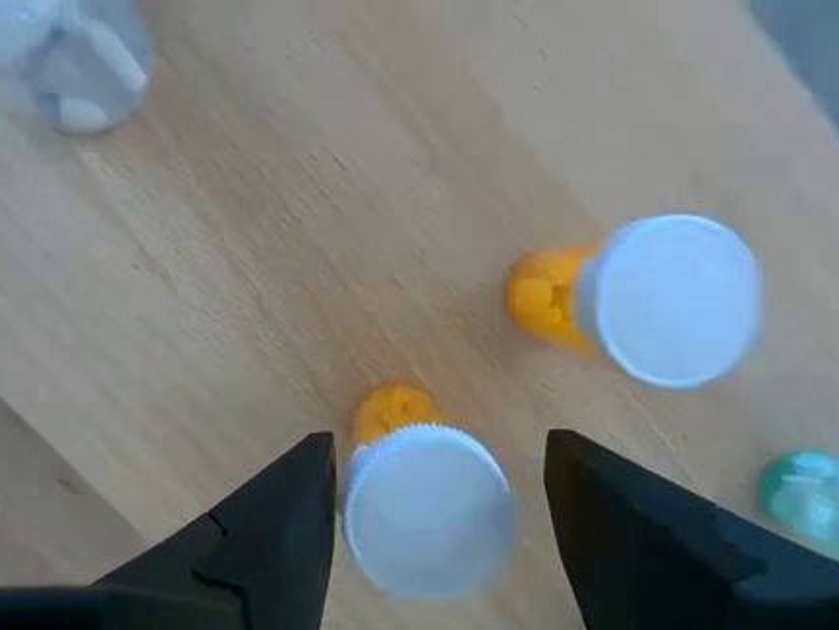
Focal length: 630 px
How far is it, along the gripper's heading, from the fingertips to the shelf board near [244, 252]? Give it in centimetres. 4.9
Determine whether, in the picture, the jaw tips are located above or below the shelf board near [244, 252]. below
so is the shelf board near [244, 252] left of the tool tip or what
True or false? true
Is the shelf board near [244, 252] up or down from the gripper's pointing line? up
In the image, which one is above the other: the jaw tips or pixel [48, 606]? the jaw tips
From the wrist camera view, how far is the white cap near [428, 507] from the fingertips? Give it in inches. 0.7
